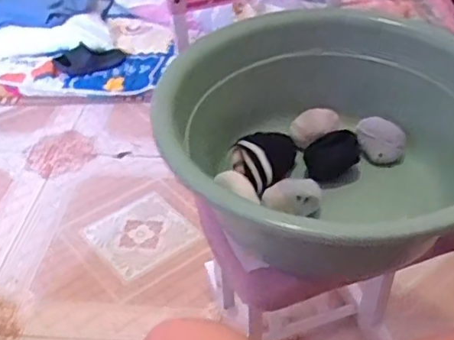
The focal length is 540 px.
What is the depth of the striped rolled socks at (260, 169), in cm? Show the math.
Edge pixels: (242, 175), (290, 137)
True size ≈ 9.4 cm
Size in pixels = √((290 − 242)² + (175 − 137)²) = 61 px
Depth = focal length × true size / size in pixels = 540 × 9.4 / 61 = 83.2 cm
